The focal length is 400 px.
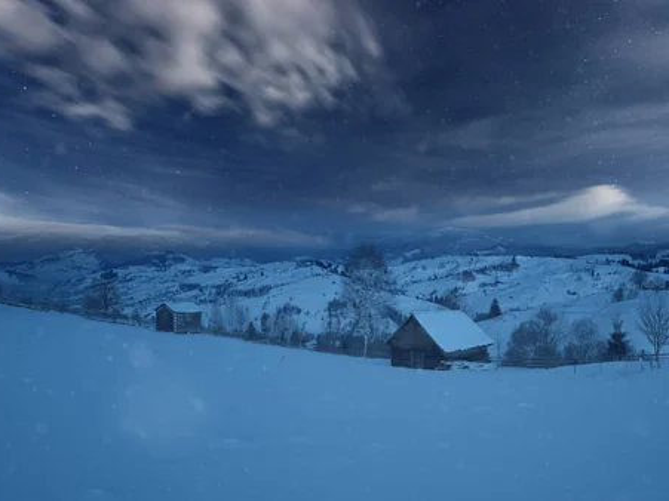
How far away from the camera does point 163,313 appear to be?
46366mm

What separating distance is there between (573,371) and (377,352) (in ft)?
76.9

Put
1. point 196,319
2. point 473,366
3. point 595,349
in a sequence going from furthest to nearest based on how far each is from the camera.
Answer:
1. point 595,349
2. point 196,319
3. point 473,366

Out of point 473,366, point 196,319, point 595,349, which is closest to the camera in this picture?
point 473,366

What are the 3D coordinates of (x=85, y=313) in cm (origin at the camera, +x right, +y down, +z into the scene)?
(-1958, 502, 3443)

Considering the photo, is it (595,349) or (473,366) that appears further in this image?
(595,349)

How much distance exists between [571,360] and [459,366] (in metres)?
9.72

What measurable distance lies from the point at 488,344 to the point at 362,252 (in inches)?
607

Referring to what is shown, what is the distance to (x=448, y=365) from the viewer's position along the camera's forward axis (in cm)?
3280

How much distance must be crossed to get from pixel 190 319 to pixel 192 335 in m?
17.5

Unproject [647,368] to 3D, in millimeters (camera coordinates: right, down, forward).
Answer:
(18056, 6833, 21514)

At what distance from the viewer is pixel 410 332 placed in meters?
37.0

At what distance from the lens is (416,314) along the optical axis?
122 ft

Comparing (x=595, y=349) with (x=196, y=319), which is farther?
(x=595, y=349)

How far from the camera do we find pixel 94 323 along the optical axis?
25.0m

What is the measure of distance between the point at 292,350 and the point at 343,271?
11.5m

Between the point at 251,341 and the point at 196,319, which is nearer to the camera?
the point at 251,341

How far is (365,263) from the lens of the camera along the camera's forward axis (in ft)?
126

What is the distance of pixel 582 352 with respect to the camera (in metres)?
63.4

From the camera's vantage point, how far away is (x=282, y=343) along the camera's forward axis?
41.1 meters

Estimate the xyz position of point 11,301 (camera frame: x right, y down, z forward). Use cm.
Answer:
(-2232, 358, 3078)

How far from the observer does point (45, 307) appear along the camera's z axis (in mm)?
30980

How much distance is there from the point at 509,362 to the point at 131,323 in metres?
32.1
